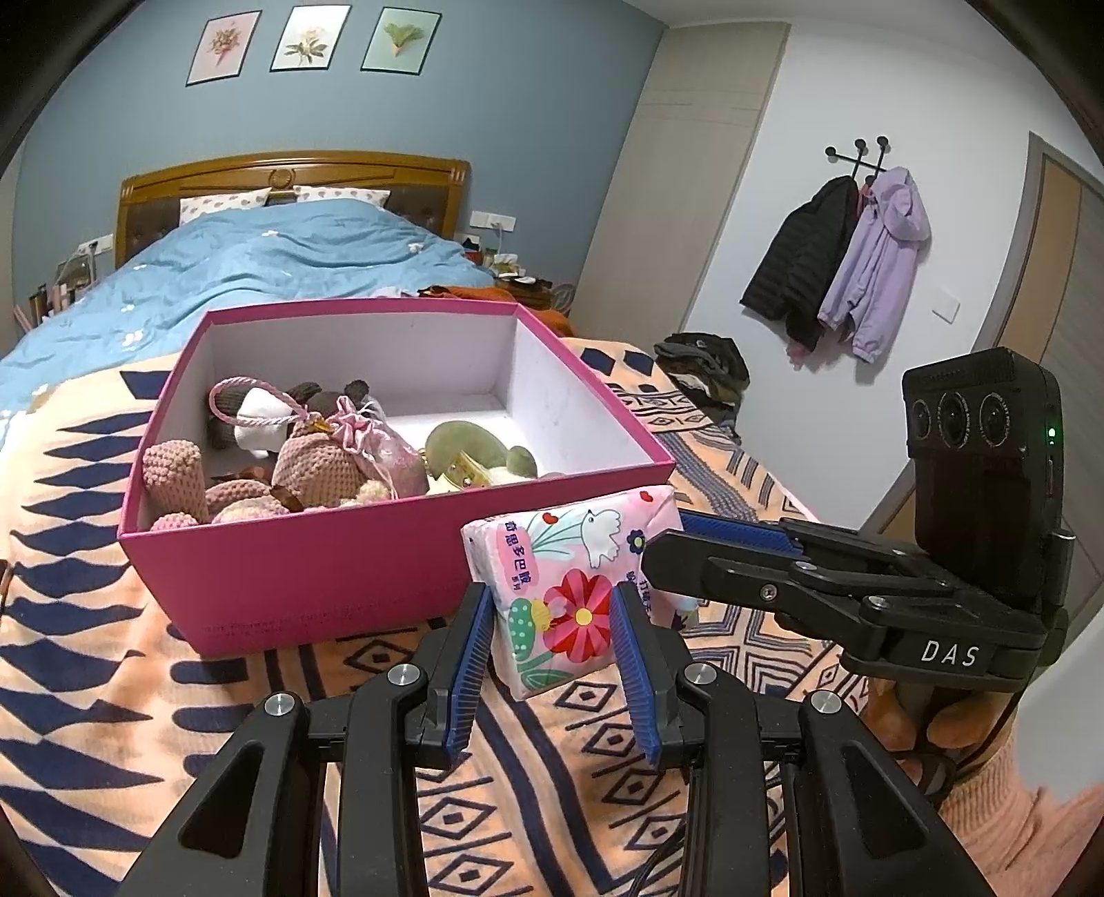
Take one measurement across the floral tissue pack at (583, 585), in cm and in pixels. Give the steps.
Physical span ≈ 5.1 cm
Edge pixels: (566, 506), (602, 667)
Apparent span = √((602 − 566)² + (667 − 506)²) = 165 px
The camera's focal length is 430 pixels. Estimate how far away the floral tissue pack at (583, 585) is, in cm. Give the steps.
Distance = focal length × physical span ÷ apparent span = 430 × 5.1 ÷ 165 = 13.3 cm
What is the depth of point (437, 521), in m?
0.181
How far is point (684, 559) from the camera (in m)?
0.122
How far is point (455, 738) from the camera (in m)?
0.067
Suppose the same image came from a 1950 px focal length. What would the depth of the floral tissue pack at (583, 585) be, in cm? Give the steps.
Distance = focal length × physical span ÷ apparent span = 1950 × 5.1 ÷ 165 = 60.3 cm
